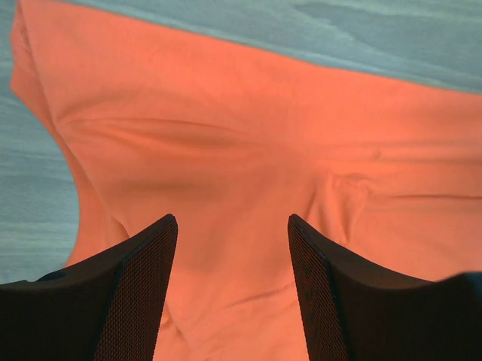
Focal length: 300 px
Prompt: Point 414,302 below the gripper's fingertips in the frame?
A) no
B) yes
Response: B) yes

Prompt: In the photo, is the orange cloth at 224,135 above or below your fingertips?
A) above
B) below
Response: A) above

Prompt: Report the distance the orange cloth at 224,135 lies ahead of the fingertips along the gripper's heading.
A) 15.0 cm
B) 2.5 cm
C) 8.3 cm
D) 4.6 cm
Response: C) 8.3 cm

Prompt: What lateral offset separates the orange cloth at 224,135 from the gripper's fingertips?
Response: 0.7 cm to the left

